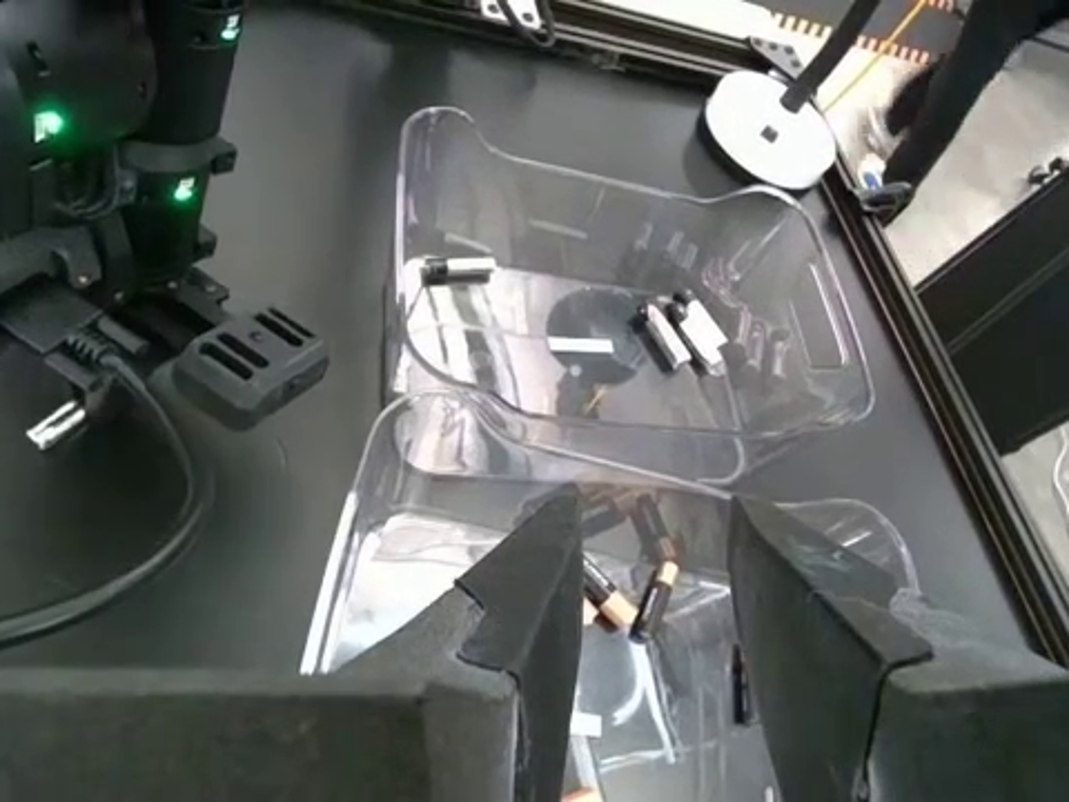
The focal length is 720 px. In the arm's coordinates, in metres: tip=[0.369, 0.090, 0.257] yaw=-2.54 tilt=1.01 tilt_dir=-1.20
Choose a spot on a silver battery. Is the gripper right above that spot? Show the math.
Silver battery: pixel (669, 344)
Spot straight below the gripper: (405, 765)
Offset right in the picture: about 0.132 m
Offset up in the picture: about 0.255 m
Picture right, in the arm's axes = (cos(yaw), sin(yaw)) = (cos(-2.54), sin(-2.54)) = (-0.824, -0.566)
Picture up, in the arm's axes = (-sin(yaw), cos(yaw)) = (0.566, -0.824)
Move = offset right * picture right + offset up * picture up = 0.132 * (-0.824, -0.566) + 0.255 * (0.566, -0.824) = (0.036, -0.285) m
New position = tip + move = (0.369, 0.090) + (0.036, -0.285) = (0.405, -0.195) m
Length of the move = sqrt(0.036^2 + (-0.285)^2) = 0.287 m
Lined up (within 0.02 m)? 0.287 >= 0.02, so no
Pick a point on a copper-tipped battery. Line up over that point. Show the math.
Copper-tipped battery: pixel (664, 578)
Spot straight below the gripper: (405, 765)
Offset right in the picture: about 0.119 m
Offset up in the picture: about 0.093 m
Picture right, in the arm's axes = (cos(yaw), sin(yaw)) = (cos(-2.54), sin(-2.54)) = (-0.824, -0.566)
Picture up, in the arm's axes = (-sin(yaw), cos(yaw)) = (0.566, -0.824)
Move = offset right * picture right + offset up * picture up = 0.119 * (-0.824, -0.566) + 0.093 * (0.566, -0.824) = (-0.045, -0.144) m
New position = tip + move = (0.369, 0.090) + (-0.045, -0.144) = (0.324, -0.054) m
Length of the move = sqrt((-0.045)^2 + (-0.144)^2) = 0.151 m
Lined up before the move (within 0.02 m)? 0.151 >= 0.02, so no
